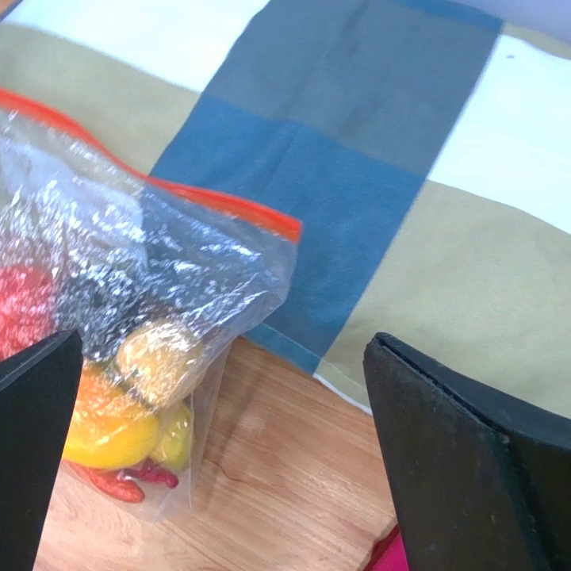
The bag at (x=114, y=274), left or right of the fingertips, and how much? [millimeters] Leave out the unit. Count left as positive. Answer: 67
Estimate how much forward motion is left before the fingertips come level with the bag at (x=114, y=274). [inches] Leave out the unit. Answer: 5.0
